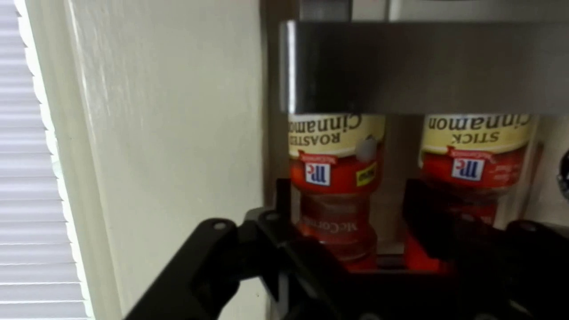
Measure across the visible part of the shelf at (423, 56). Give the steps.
Real size ≈ 2.4 cm
Edges: (423, 114), (424, 23)
Size in pixels = sqrt((424 - 423)^2 + (114 - 23)^2) = 91 px
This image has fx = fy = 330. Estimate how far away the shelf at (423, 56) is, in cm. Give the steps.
Depth = focal length * real size / size in pixels = 330 * 2.4 / 91 = 8.7 cm
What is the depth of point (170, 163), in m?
0.162
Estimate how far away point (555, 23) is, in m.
0.087
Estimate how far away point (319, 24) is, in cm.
8.5
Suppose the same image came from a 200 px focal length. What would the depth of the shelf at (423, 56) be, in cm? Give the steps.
Depth = focal length * real size / size in pixels = 200 * 2.4 / 91 = 5.3 cm
